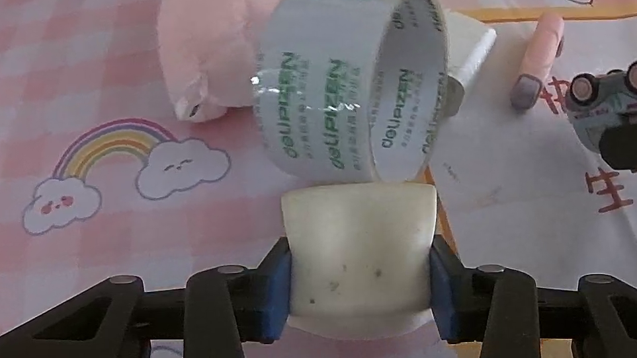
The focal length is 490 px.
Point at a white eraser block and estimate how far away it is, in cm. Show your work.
Pixel: (360, 254)
Edge pixels: (357, 184), (366, 338)
Size in pixels = √((366 - 357)² + (338 - 184)²) = 154 px
Actual size ≈ 4.5 cm
Distance from the camera = focal length × actual size / size in pixels = 490 × 4.5 / 154 = 14.3 cm
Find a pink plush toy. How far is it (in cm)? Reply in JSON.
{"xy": [215, 20], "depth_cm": 18.6}
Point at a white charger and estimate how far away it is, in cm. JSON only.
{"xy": [469, 49], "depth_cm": 24.1}
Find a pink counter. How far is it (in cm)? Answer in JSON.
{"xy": [0, 82], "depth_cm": 23.9}
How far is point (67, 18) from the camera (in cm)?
27.9
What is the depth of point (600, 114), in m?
0.198
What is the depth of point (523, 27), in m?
0.301
